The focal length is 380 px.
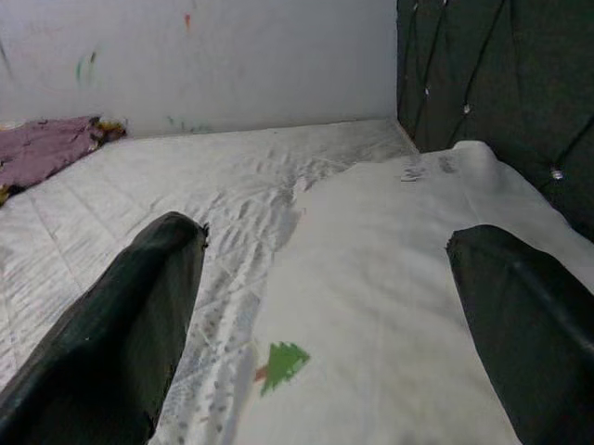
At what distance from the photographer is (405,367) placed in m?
0.220

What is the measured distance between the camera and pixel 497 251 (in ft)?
0.271

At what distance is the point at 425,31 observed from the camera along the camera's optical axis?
84.8cm

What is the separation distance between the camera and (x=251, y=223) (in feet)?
2.439

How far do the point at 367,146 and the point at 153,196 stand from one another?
0.587m

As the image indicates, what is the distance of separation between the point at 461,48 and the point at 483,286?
0.667 metres

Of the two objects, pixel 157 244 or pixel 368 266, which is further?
pixel 368 266

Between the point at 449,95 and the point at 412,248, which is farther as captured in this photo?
the point at 449,95

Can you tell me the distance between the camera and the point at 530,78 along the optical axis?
42.7 cm

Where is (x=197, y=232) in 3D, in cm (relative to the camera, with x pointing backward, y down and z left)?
(-9.6, 0.3, 2.5)

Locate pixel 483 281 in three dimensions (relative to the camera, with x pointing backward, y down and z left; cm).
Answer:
(-8.8, 1.4, -4.3)

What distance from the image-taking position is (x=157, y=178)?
1.029 meters

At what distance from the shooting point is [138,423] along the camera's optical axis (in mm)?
67

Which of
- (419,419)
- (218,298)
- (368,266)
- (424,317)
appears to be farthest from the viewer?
(218,298)

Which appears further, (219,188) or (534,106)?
(219,188)

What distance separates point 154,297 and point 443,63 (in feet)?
2.632

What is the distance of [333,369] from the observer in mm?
235

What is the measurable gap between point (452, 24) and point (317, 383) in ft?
2.223

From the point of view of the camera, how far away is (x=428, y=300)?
25.2 centimetres

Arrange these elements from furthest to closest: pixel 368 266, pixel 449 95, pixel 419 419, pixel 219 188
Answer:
pixel 219 188 > pixel 449 95 > pixel 368 266 > pixel 419 419

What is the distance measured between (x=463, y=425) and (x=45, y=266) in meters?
0.719

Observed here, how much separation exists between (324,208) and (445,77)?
47.5cm

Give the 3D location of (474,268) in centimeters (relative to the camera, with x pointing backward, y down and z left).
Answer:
(-9.2, 1.1, -4.3)
